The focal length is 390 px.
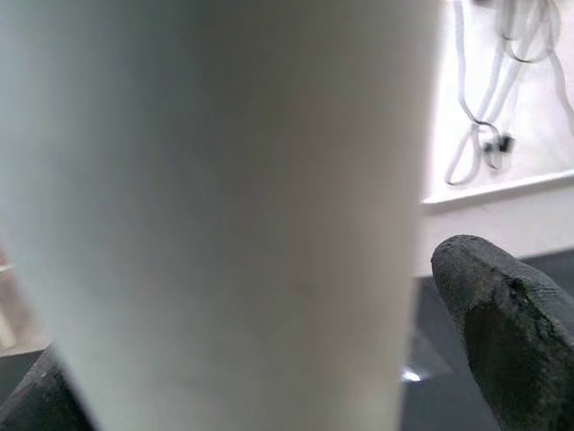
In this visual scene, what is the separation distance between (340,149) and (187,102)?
15 millimetres

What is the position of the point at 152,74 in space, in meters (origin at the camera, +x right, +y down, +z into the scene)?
(-0.012, -0.013, 0.036)

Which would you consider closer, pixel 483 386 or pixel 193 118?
pixel 193 118

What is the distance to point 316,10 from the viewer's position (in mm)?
33

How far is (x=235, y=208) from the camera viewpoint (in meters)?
0.039

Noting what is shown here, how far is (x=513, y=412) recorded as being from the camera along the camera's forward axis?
61mm

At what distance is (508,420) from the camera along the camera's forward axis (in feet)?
0.207

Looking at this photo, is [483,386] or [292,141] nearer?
[292,141]

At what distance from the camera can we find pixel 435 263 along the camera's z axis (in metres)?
0.077

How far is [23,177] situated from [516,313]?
62mm

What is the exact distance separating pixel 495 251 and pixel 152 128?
6.3cm

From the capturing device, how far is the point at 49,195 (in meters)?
0.038

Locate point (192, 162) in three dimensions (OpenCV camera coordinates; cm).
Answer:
(-0.9, -0.5, 3.8)

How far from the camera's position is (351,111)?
0.122ft

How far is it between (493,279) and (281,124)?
0.046 metres

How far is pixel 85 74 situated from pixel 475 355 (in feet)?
0.246

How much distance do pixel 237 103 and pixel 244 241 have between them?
1.4 cm

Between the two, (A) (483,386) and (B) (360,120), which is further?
(A) (483,386)

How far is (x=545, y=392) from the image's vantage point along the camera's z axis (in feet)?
0.175

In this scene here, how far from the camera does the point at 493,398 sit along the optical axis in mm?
69

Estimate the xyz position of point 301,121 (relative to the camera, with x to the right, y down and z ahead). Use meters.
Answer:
(0.001, -0.009, 0.036)
